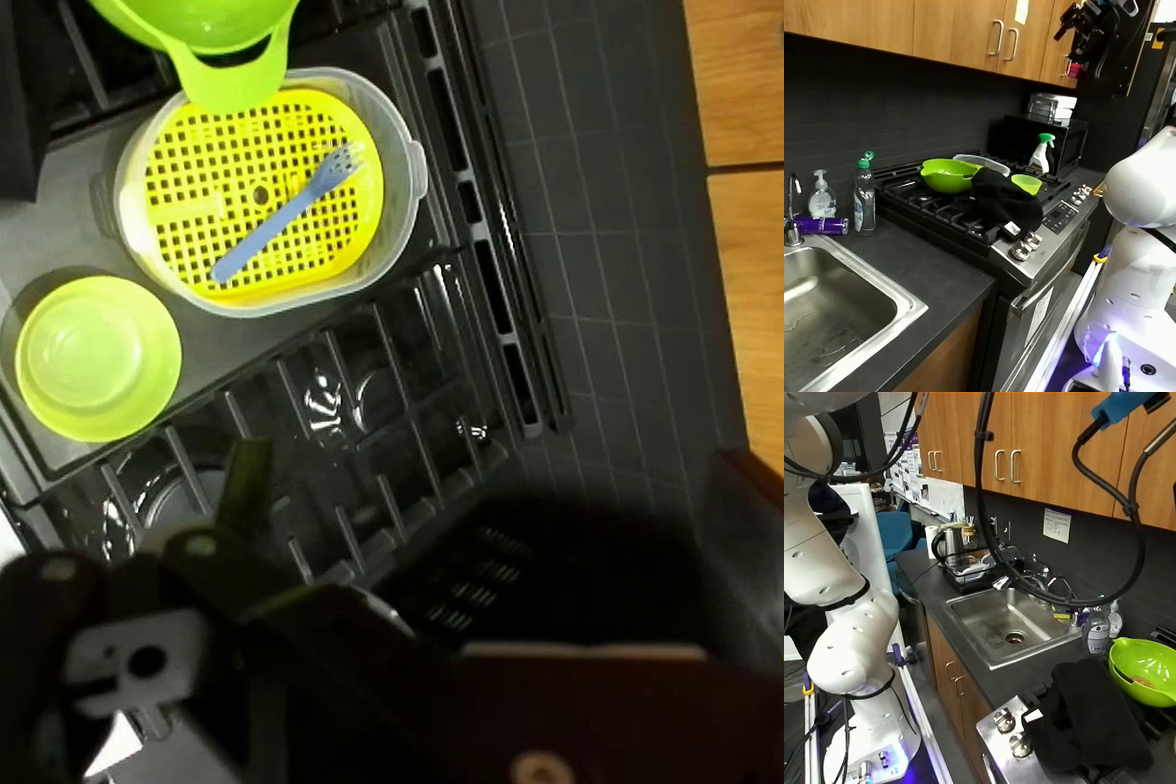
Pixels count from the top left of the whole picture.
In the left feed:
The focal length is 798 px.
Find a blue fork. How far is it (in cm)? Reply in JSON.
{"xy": [281, 223], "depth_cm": 65.7}
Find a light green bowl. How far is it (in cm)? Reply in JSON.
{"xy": [97, 359], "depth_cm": 60.8}
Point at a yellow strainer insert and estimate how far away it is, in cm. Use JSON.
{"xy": [184, 233], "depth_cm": 61.2}
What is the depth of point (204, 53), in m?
0.521
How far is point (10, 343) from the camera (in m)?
0.582
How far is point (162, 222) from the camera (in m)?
0.599
